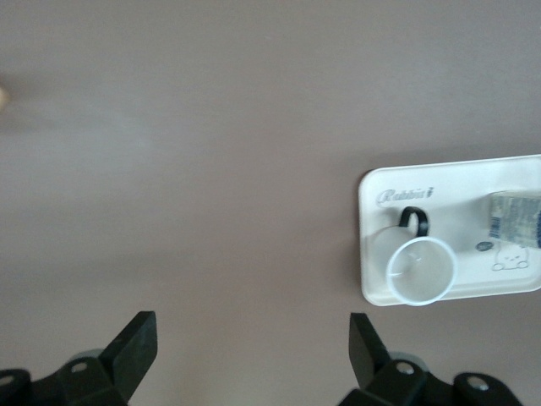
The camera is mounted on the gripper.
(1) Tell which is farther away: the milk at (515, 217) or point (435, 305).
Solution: Point (435, 305).
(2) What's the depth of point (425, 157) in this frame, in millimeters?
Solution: Approximately 492mm.
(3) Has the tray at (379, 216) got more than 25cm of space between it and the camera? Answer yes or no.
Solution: Yes.
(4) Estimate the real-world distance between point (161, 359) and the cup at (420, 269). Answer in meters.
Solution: Approximately 0.445m.
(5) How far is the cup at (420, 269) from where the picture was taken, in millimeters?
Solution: Approximately 511mm.
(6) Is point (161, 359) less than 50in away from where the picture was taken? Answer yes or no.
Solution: Yes.
